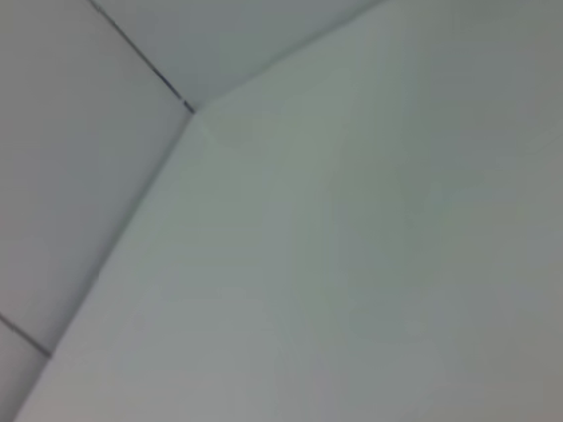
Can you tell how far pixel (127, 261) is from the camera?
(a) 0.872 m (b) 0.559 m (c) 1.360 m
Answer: (a)
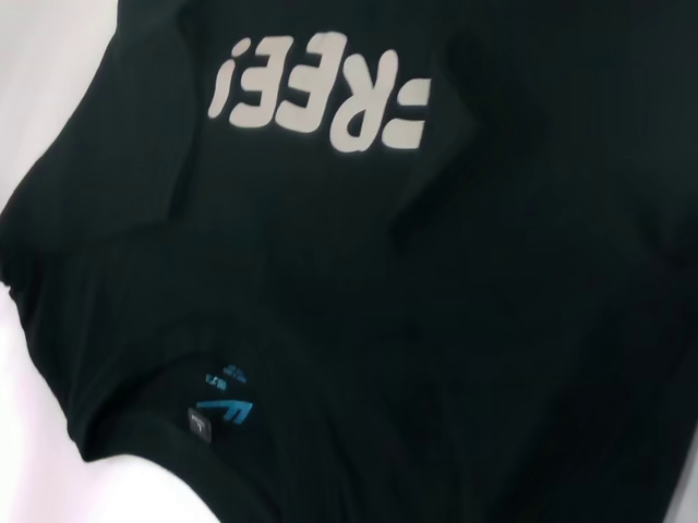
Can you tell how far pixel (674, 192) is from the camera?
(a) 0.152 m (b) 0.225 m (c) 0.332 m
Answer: (b)
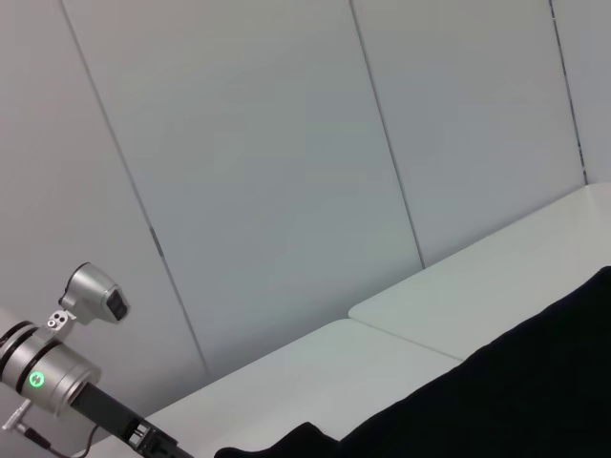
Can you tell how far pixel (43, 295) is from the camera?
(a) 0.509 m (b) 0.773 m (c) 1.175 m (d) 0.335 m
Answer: (b)
